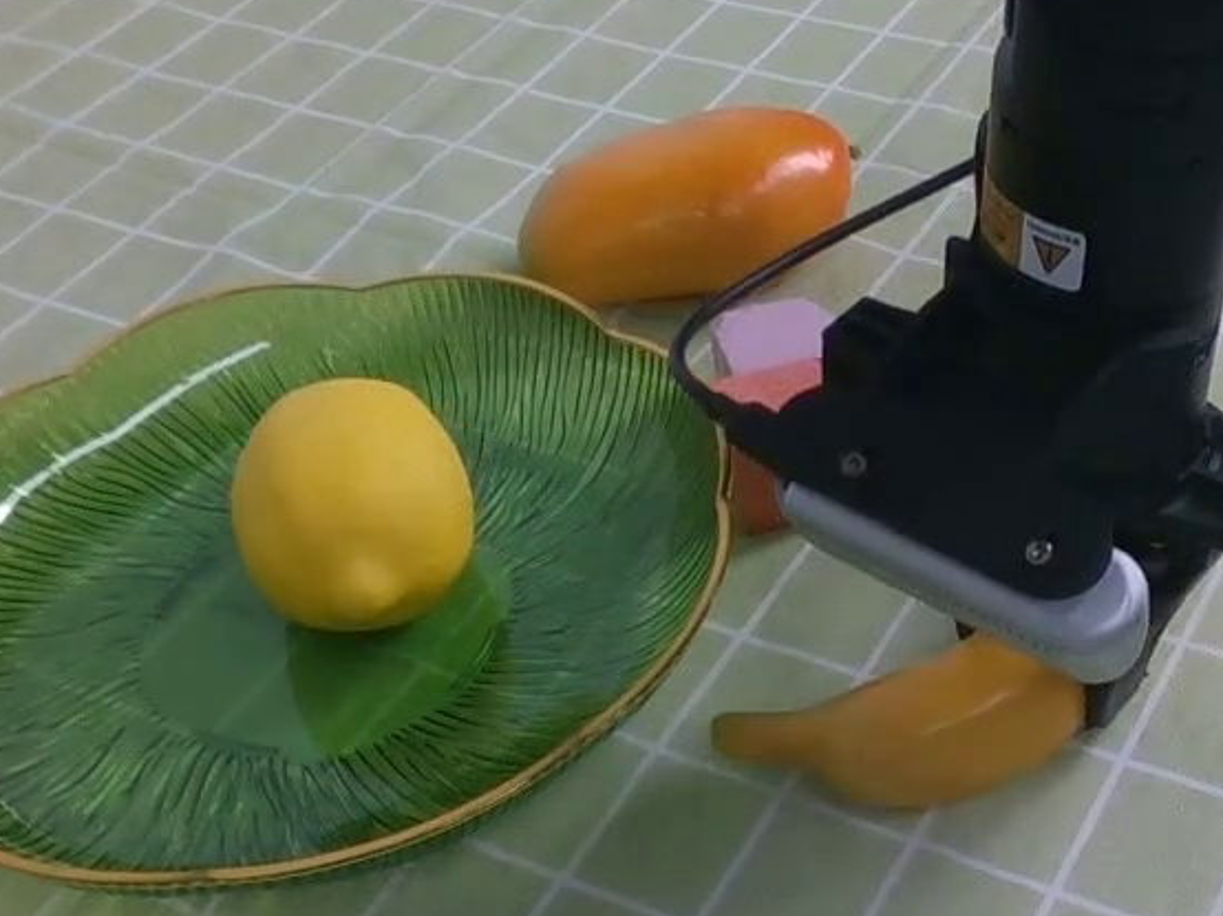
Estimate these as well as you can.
Which direction should the banana near (948, 727) be nudged, left or right, to bring it sideways toward the lemon near (347, 495) in the picture?
Answer: left
On a slide of this picture viewed from its reverse side, which way from the lemon near (347, 495) is the banana near (948, 727), right or left?
Answer: left
